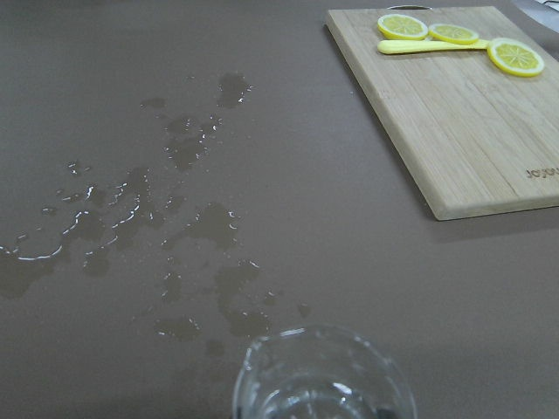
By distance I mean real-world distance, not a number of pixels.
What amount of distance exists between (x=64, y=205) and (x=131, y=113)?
0.12 meters

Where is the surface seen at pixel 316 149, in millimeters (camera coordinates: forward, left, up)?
(358, -32, 52)

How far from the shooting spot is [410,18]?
1.594ft

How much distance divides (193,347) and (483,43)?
451 millimetres

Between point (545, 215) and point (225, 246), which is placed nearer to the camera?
point (225, 246)

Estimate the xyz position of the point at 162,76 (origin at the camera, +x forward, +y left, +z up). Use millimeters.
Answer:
(416, 122, 136)

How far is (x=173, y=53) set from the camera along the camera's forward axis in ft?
1.47

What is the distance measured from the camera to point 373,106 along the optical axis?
39.7cm

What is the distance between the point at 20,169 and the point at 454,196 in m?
0.34

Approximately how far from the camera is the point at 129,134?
35.5 centimetres

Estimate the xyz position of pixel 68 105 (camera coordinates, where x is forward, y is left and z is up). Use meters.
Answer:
(0.375, 0.197, 0.096)

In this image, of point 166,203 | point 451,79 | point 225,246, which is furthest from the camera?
point 451,79

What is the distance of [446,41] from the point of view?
1.483 feet

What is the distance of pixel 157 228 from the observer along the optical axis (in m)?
0.29

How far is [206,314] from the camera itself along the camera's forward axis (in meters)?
0.25

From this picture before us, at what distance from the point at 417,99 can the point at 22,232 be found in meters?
0.35

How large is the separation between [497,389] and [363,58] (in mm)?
335

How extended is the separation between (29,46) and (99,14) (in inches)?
3.88

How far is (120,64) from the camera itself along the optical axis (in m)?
0.42

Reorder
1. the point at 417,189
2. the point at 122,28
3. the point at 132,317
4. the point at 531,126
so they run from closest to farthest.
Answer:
1. the point at 132,317
2. the point at 417,189
3. the point at 531,126
4. the point at 122,28

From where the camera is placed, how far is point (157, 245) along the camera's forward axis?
0.923ft

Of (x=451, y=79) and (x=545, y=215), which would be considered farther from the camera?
(x=451, y=79)
